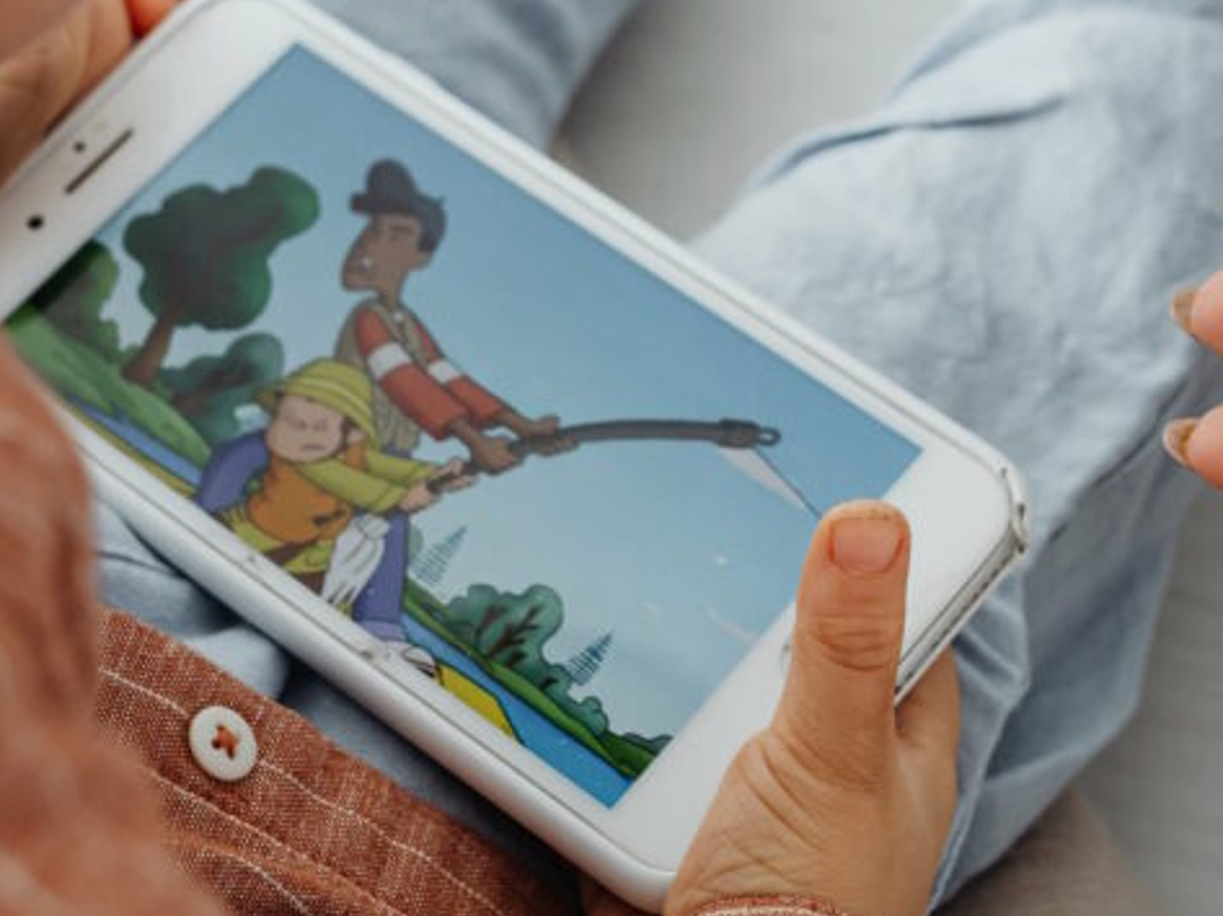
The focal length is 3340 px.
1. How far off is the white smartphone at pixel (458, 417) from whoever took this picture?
491mm
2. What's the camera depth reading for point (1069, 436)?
517mm
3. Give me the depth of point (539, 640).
474mm
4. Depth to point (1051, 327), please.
522mm
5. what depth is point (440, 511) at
483mm
